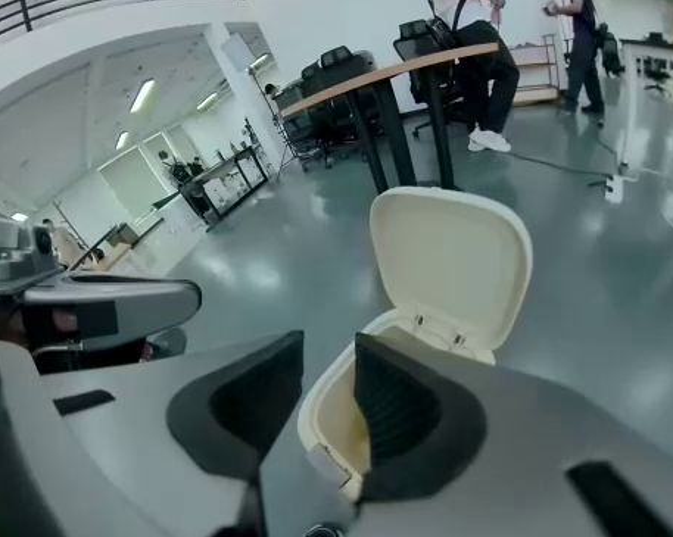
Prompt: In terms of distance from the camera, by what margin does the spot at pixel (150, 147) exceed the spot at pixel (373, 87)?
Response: 12.5 ft.

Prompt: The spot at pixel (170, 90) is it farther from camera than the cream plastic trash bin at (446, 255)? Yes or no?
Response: Yes.

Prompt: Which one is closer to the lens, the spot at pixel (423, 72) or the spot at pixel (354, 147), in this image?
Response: The spot at pixel (423, 72).

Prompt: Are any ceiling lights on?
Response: Yes, several are lit.

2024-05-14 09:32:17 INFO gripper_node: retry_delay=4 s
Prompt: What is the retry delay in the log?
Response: The retry delay is 4 s.

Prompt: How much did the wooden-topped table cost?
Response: Can't tell from the photo.

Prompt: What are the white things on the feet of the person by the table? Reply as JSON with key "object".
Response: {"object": "shoes"}

